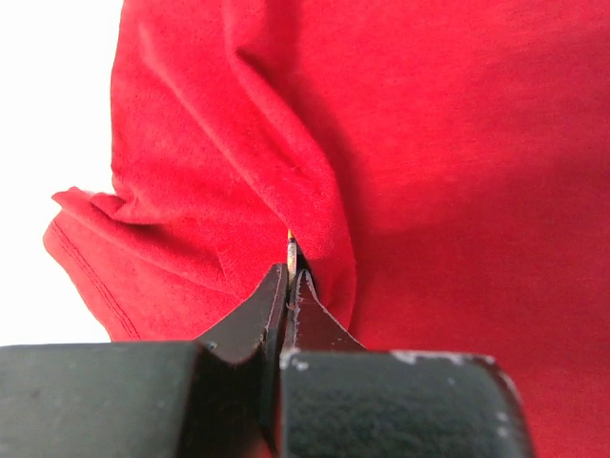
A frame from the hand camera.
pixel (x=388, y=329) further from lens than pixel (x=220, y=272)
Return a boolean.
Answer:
False
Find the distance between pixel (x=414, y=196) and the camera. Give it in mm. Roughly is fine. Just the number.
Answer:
146
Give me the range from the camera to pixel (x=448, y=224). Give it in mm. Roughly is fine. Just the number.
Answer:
143
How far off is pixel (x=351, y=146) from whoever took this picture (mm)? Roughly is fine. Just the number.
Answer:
153
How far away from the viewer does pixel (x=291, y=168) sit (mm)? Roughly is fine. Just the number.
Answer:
163
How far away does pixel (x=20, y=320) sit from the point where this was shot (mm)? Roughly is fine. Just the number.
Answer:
333
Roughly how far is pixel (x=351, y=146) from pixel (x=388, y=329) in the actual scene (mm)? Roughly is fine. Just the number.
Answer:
83
